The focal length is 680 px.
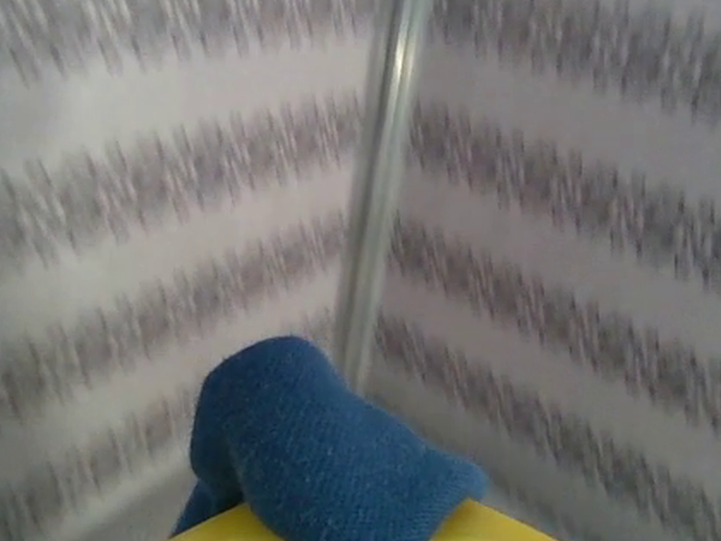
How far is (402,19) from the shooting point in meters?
0.653

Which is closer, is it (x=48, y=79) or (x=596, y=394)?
(x=48, y=79)

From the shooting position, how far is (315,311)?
2.629 ft

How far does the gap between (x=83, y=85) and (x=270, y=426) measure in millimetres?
440

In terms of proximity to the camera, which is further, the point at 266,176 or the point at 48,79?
the point at 266,176

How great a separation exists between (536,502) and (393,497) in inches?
30.71

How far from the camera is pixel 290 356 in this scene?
7.9 cm

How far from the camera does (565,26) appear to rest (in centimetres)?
57.7

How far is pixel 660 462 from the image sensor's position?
2.183ft

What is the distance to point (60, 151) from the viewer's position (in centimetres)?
45.8

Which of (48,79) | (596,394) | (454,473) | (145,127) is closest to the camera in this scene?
(454,473)

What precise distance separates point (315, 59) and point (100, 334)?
30.7 centimetres

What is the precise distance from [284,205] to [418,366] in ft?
0.921

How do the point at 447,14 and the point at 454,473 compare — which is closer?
the point at 454,473

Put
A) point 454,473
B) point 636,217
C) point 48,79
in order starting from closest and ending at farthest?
point 454,473 < point 48,79 < point 636,217

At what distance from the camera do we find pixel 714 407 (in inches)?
24.01

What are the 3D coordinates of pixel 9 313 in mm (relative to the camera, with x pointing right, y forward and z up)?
(-251, 480, -31)

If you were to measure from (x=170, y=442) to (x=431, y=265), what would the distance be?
1.102ft

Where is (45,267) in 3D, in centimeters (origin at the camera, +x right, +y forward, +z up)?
(-22.8, 48.8, 0.2)

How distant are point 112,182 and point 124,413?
0.751 feet

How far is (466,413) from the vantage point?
0.806m

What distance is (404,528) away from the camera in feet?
0.223

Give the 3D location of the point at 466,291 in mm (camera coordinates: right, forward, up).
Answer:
(116, 745, -23)
